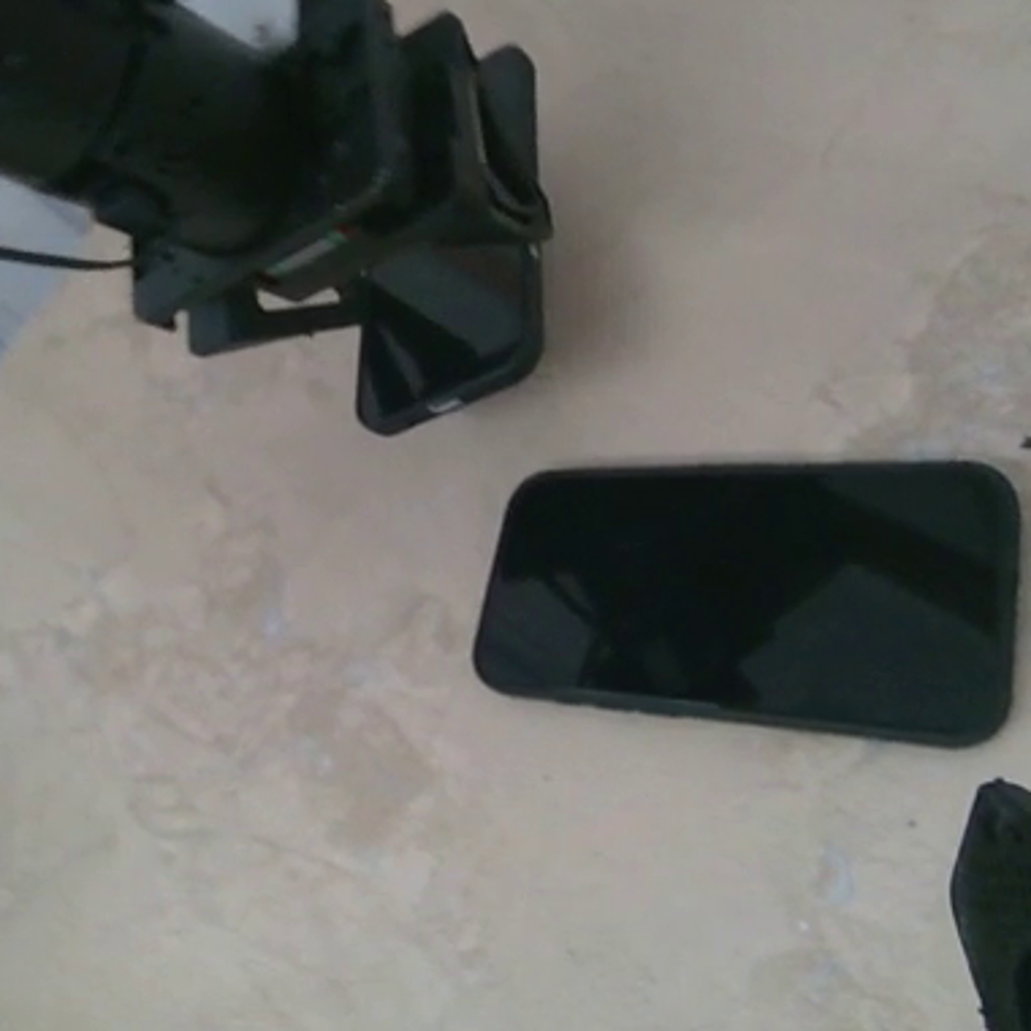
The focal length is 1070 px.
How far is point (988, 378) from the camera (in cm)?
29.1
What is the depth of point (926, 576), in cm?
27.1
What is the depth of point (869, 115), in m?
0.355
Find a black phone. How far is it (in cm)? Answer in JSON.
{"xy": [820, 598], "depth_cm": 28.4}
